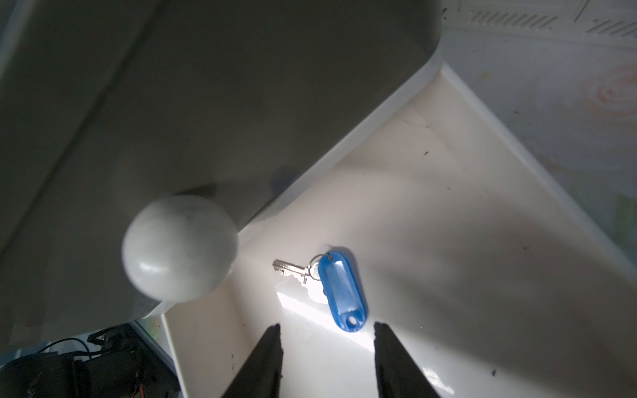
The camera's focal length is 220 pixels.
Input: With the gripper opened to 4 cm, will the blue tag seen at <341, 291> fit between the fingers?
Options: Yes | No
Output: Yes
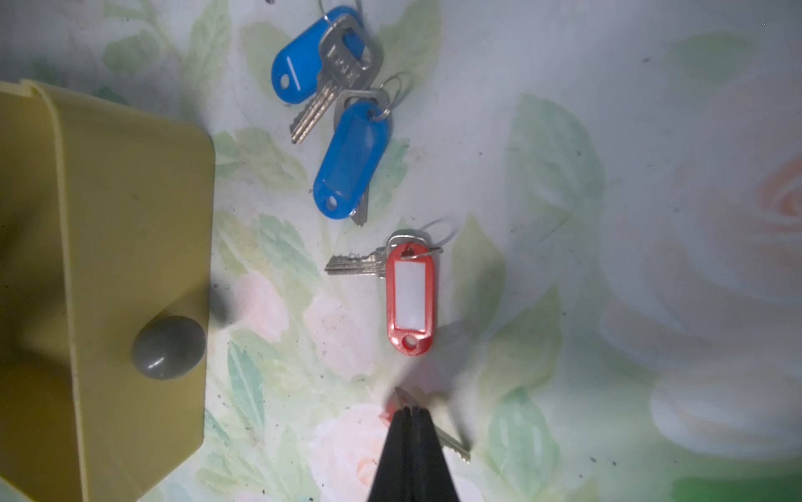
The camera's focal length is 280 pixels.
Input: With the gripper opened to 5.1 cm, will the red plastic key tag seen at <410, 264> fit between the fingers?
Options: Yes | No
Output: Yes
